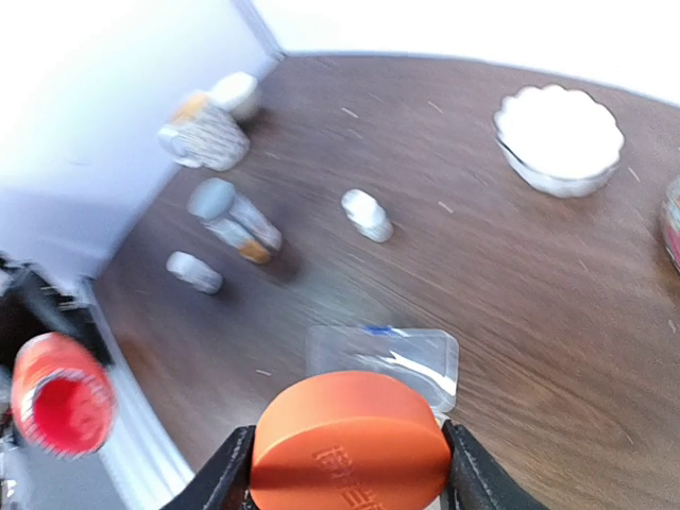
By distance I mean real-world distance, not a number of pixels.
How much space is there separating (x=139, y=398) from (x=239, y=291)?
0.716ft

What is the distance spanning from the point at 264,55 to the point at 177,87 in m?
0.253

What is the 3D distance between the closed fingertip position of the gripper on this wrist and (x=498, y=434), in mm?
220

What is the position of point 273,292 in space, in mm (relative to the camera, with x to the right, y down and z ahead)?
(-84, 47, 413)

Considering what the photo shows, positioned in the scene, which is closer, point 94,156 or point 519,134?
point 519,134

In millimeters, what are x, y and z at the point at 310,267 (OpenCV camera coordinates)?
(-39, 17, 410)

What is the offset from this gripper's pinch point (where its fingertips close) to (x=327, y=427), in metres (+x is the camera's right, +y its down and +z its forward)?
(-0.005, -0.017, -0.021)

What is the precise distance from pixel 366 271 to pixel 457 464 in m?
0.304

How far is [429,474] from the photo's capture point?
2.98 inches

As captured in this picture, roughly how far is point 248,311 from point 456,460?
367 mm

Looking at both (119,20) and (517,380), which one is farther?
(119,20)

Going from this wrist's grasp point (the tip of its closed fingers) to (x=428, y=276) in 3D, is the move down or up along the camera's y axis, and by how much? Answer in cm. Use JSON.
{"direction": "up", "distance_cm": 3.1}

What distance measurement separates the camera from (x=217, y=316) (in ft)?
1.413

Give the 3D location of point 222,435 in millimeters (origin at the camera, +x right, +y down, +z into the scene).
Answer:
(-134, 199, 344)

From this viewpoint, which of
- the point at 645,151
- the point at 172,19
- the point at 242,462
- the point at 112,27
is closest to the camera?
the point at 242,462

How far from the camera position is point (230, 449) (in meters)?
0.077

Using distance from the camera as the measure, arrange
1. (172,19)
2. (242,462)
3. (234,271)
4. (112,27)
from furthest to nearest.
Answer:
(172,19) > (112,27) > (234,271) > (242,462)

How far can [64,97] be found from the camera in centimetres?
51.0

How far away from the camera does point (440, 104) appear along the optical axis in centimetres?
46.3

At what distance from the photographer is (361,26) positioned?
607 millimetres

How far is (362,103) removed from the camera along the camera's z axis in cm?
53.2

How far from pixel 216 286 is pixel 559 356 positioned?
16.05 inches

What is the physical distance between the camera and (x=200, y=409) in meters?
0.371

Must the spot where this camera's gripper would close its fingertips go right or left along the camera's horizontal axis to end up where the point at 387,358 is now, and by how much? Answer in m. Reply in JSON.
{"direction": "right", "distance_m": 0.037}

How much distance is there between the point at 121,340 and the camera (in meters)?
0.490

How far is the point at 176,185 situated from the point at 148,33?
35.2 centimetres

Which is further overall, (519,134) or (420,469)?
(519,134)
